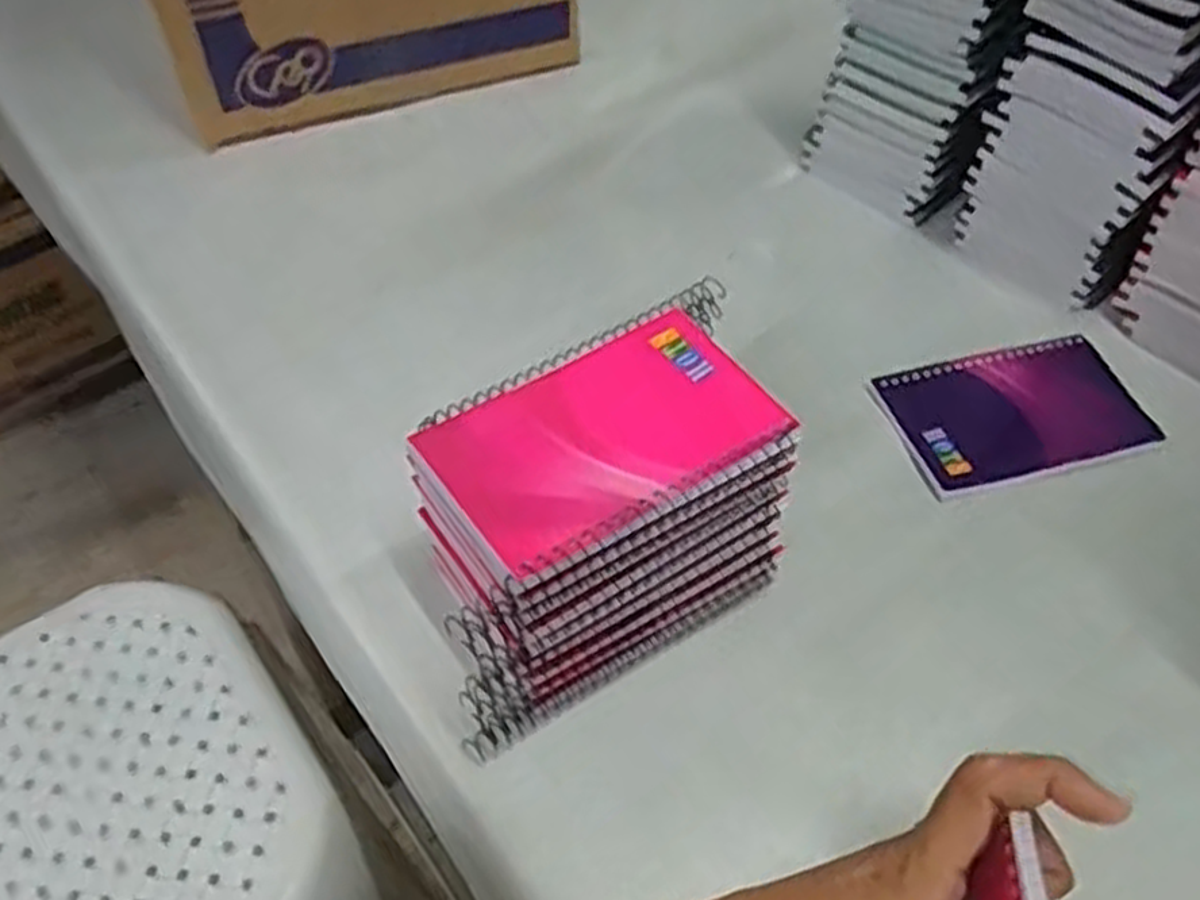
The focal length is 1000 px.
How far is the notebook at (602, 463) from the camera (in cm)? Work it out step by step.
Opposite edges: (451, 531), (755, 378)
Real size ≈ 13.1 cm
Size in pixels = sqrt((755 - 451)^2 + (531 - 378)^2) = 340 px
Depth = focal length * real size / size in pixels = 1000 * 13.1 / 340 = 38.5 cm
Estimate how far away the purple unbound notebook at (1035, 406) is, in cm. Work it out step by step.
Opposite edges: (870, 382), (1164, 438)
Real size ≈ 15.9 cm
Size in pixels = sqrt((1164 - 870)^2 + (438 - 382)^2) = 299 px
Depth = focal length * real size / size in pixels = 1000 * 15.9 / 299 = 53.2 cm
